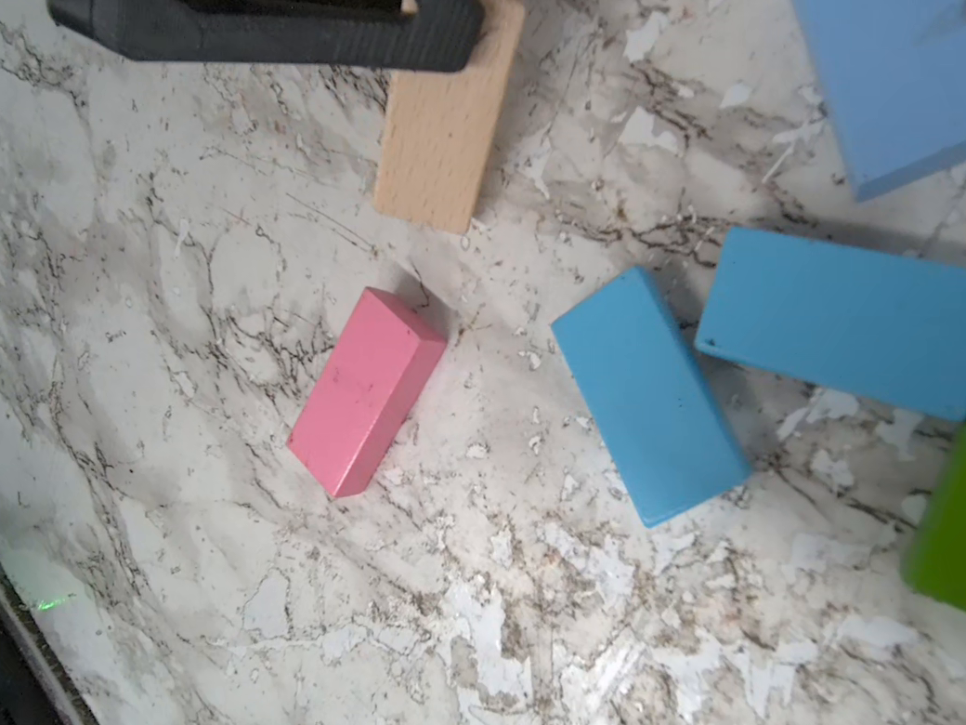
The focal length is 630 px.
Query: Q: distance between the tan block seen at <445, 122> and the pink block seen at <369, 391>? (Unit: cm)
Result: 8.0
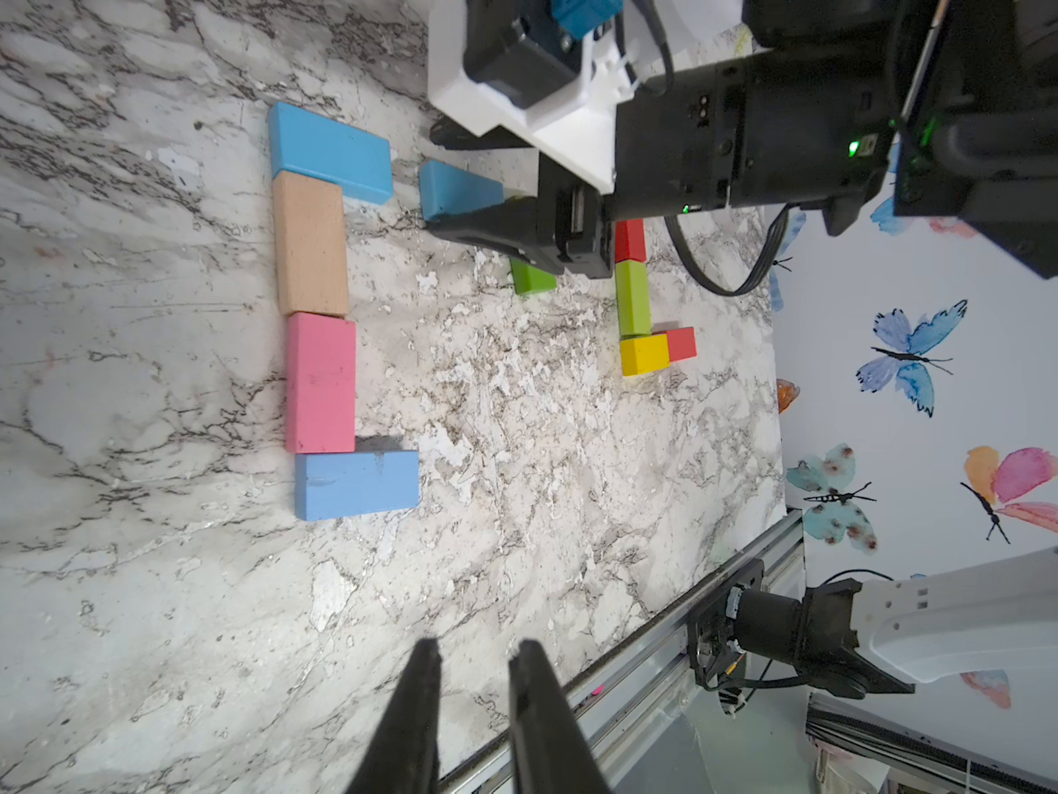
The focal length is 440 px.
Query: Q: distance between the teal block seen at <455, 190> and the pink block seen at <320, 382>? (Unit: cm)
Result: 14.0
